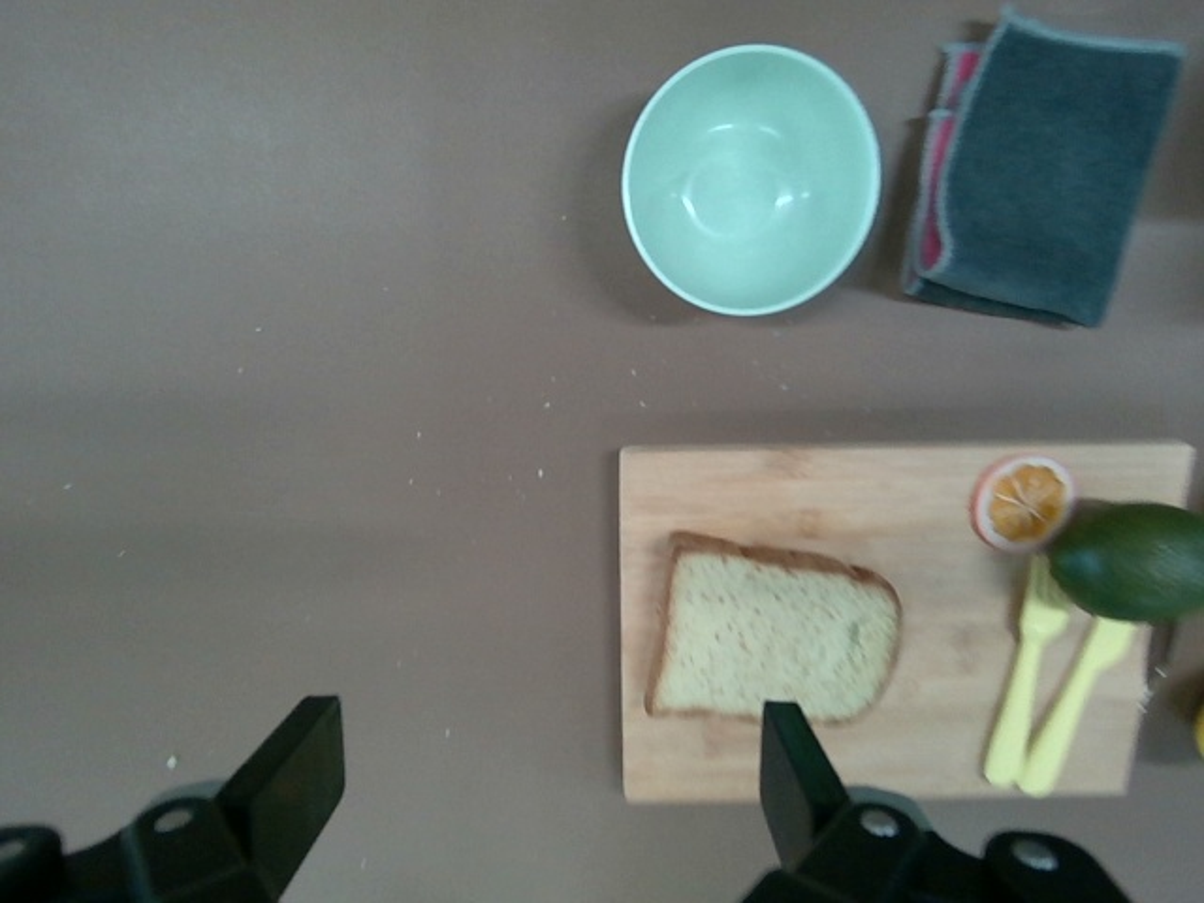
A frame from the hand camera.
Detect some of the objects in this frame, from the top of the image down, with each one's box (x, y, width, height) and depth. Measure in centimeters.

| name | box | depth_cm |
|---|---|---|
| folded teal cloth | [903, 11, 280, 314] | 36.6 |
| mint green bowl | [623, 45, 257, 271] | 37.4 |
| wooden cutting board | [621, 440, 574, 361] | 42.2 |
| orange slice | [971, 455, 105, 98] | 41.6 |
| green avocado | [1046, 502, 158, 121] | 37.2 |
| bread slice | [645, 532, 256, 190] | 42.4 |
| yellow plastic fork | [984, 555, 86, 231] | 42.9 |
| yellow plastic fork | [1018, 617, 120, 179] | 43.7 |

